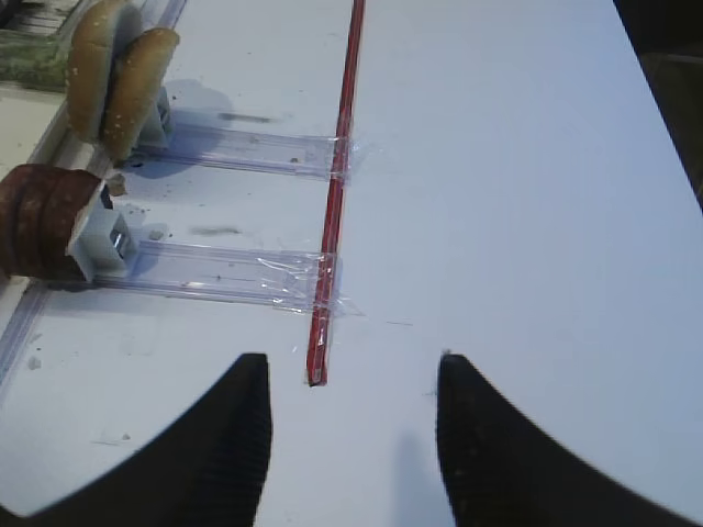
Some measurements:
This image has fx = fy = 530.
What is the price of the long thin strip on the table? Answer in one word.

Unknown

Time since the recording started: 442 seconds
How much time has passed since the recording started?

442 seconds

depth from camera for pixel (134, 222)
(in cm) Roughly is fine. Format: JSON

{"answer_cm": 35}

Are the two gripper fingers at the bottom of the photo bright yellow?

No, the gripper fingers are black.

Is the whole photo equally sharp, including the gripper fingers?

No, the gripper fingers look blurry while the tabletop beyond them is sharper.

